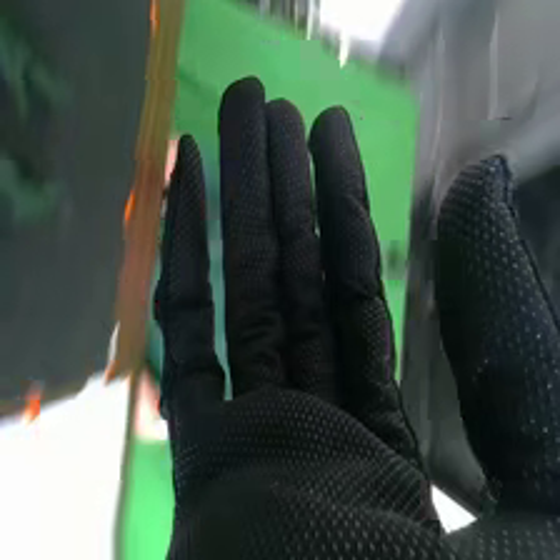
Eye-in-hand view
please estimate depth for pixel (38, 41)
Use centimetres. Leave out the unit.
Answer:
19.8
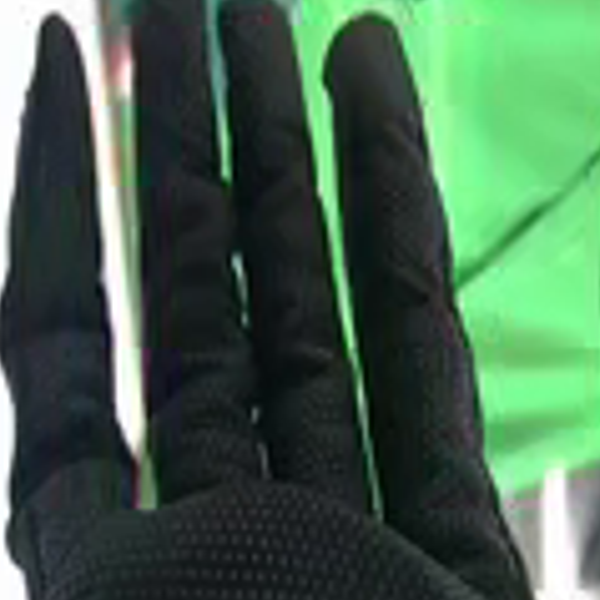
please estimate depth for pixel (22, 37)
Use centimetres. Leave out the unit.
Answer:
30.7
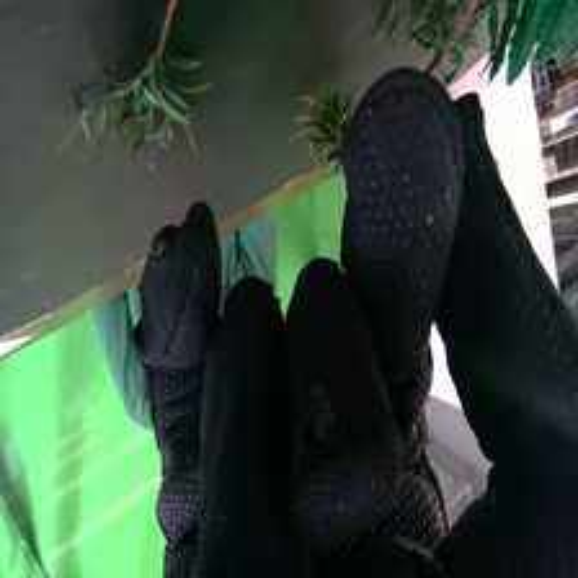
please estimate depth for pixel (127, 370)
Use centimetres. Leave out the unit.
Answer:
69.1
